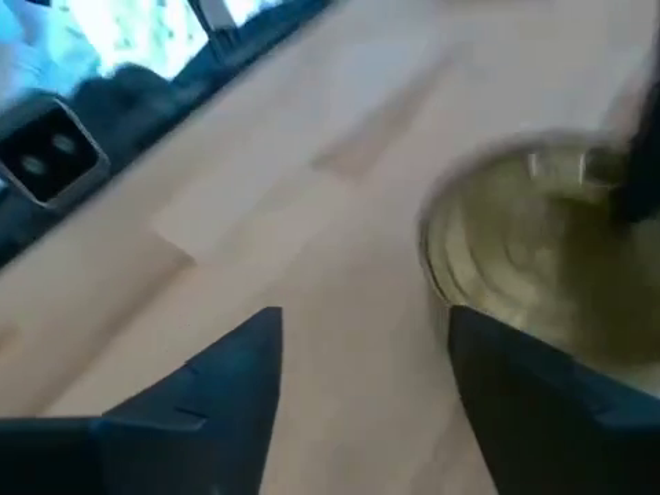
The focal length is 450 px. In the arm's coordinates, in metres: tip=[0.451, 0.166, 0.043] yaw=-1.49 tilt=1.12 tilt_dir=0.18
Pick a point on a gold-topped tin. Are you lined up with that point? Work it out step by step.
Gold-topped tin: at (649, 268)
Going straight down, the gripper lands at: (393, 400)
Error right in the image ≈ 0.087 m
Error up in the image ≈ 0.032 m
Image right, in the arm's axes = (cos(yaw), sin(yaw)) = (cos(-1.49), sin(-1.49)) = (0.081, -0.997)
Image up, in the arm's axes = (-sin(yaw), cos(yaw)) = (0.997, 0.081)
Move = error right × image right + error up × image up = 0.087 × (0.081, -0.997) + 0.032 × (0.997, 0.081) = (0.039, -0.084) m
New position = tip + move = (0.451, 0.166) + (0.039, -0.084) = (0.490, 0.082) m
Length of the move = √(0.039² + (-0.084)²) = 0.093 m
Lined up (within 0.02 m)? 0.093 ≥ 0.02, so no
